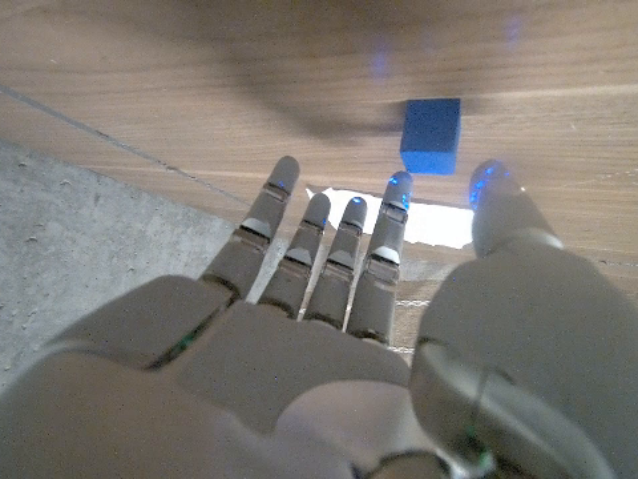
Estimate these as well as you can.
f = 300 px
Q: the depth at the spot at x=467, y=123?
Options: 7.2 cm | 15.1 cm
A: 15.1 cm
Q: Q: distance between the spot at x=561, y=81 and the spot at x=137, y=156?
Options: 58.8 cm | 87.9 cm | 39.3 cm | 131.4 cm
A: 39.3 cm
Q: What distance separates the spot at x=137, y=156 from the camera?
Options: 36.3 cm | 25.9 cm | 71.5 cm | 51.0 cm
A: 36.3 cm
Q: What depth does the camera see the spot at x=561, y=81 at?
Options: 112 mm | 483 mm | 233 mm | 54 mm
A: 112 mm
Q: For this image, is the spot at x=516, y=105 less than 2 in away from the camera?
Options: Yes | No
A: No
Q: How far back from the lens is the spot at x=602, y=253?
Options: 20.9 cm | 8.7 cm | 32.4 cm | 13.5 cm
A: 32.4 cm
